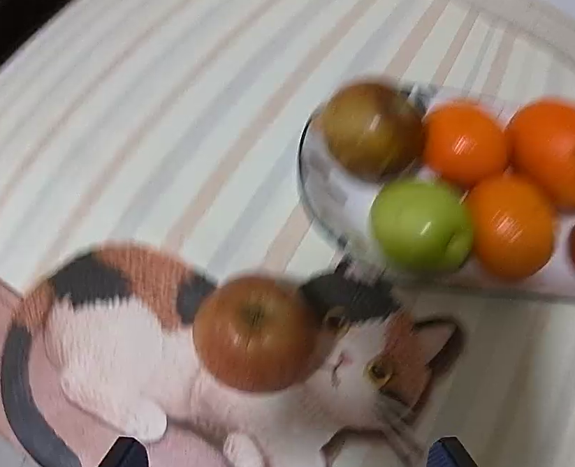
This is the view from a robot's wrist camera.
nearest pick (point (520, 242), the loose red apple at (258, 334)) ... loose red apple at (258, 334)
the green apple at (419, 225) depth estimate (m) ... 0.211
the patterned oval plate at (318, 201) depth (from camera) (m) ... 0.256
the brownish apple at (370, 131) z distance from camera (m) ... 0.237
the green apple at (419, 225) → the patterned oval plate at (318, 201) length (m) ... 0.068
point (174, 304) camera distance (m) ... 0.254
point (89, 291)-to-point (197, 105) depth gap (m) ... 0.068
